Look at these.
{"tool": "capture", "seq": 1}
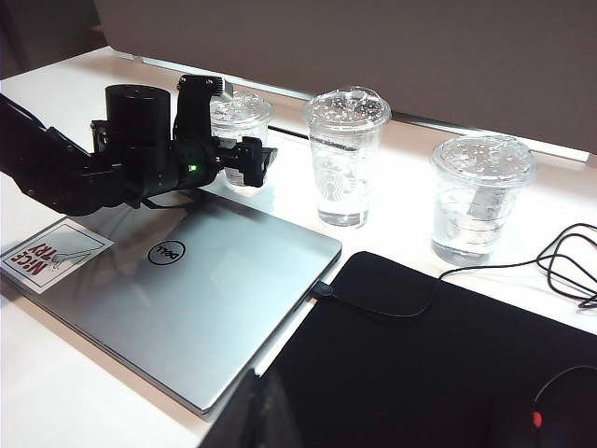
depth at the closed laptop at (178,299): 0.414 metres
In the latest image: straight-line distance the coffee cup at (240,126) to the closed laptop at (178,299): 0.232 metres
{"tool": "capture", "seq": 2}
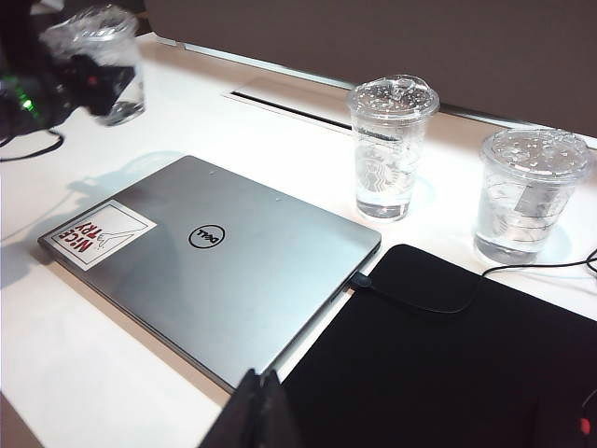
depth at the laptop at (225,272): 0.429 metres
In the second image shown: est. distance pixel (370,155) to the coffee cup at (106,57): 0.281 metres
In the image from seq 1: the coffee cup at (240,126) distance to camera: 0.532 metres
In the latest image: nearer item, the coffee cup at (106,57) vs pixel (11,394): pixel (11,394)
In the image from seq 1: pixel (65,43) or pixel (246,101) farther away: pixel (65,43)
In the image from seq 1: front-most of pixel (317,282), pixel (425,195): pixel (317,282)
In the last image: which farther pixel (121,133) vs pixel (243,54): pixel (243,54)
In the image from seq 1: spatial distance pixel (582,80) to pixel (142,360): 0.626 metres
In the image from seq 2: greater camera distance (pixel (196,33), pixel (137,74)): pixel (196,33)
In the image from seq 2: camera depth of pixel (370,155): 0.456 metres
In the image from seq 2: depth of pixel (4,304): 0.432 metres
